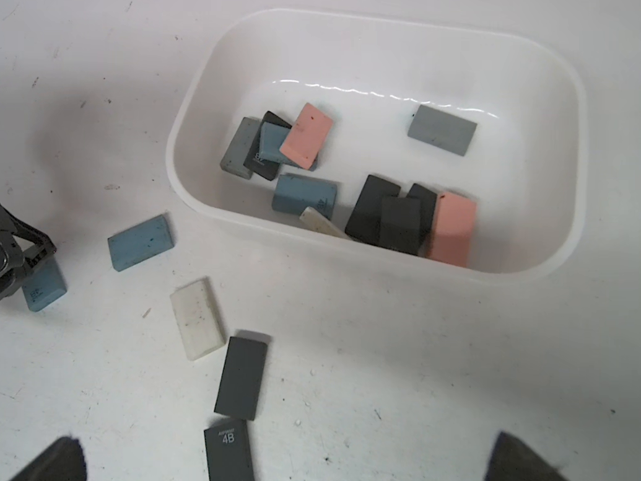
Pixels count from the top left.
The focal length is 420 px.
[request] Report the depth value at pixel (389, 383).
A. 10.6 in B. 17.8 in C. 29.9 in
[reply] A
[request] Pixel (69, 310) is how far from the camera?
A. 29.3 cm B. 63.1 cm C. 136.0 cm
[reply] A
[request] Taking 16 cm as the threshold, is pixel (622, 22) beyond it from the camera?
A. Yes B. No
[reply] A
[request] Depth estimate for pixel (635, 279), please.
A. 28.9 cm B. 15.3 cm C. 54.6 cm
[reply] A
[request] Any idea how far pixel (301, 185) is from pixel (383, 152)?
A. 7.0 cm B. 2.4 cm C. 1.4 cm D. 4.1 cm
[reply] A
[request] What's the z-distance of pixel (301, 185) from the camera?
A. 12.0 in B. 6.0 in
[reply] A
